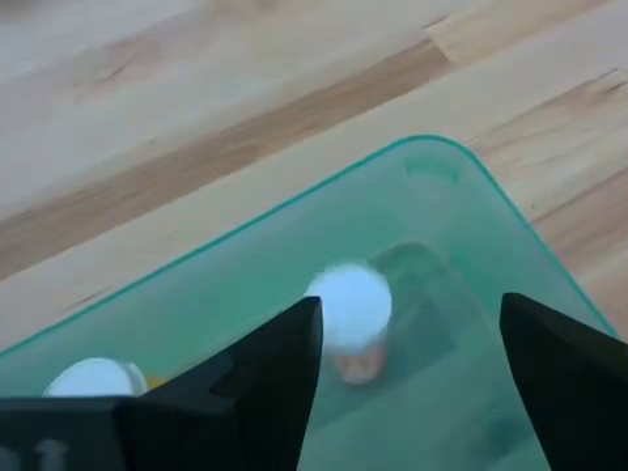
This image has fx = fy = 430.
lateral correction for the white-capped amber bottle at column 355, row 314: 0.6 inches left
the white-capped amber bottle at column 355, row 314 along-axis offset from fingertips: 0.6 inches
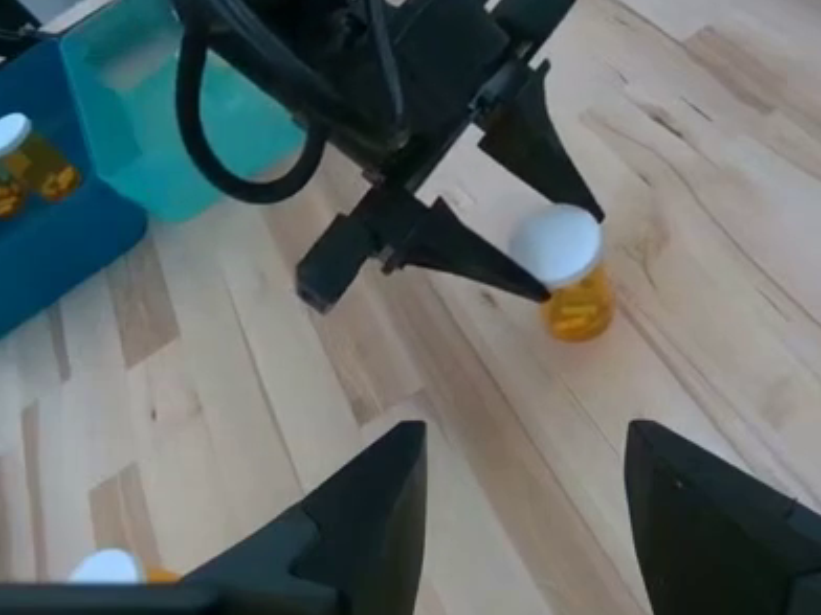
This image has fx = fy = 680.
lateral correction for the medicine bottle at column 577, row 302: 1.9 inches right
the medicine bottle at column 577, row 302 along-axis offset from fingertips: 9.1 inches
